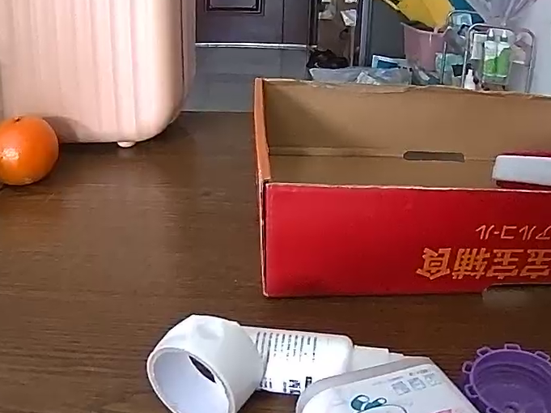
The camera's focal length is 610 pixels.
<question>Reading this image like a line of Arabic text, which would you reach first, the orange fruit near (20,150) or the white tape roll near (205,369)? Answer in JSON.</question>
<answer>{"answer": "the white tape roll"}</answer>
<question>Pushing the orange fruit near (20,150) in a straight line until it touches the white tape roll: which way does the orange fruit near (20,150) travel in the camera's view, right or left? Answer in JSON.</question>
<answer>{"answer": "right"}</answer>
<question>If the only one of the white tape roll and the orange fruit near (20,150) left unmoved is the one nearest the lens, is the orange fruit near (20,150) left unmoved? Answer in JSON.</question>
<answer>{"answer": "no"}</answer>
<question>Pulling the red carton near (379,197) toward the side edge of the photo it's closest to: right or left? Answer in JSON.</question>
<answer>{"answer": "right"}</answer>
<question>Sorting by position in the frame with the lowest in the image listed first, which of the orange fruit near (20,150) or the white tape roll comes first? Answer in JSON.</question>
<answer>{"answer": "the white tape roll"}</answer>
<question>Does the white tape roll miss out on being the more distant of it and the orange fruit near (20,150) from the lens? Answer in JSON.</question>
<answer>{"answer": "yes"}</answer>
